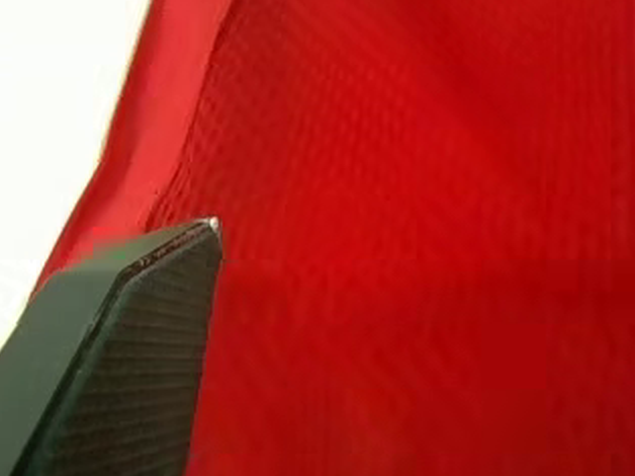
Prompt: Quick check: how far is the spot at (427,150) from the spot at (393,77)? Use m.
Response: 0.021 meters

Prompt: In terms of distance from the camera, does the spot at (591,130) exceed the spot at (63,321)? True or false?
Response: true

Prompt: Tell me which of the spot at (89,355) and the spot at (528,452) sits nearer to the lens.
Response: the spot at (89,355)

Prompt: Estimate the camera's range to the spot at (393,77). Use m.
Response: 0.153 meters

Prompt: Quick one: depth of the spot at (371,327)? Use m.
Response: 0.127 meters

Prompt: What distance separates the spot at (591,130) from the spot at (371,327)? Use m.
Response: 0.048 meters

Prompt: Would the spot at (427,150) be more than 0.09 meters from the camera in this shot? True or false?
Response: true

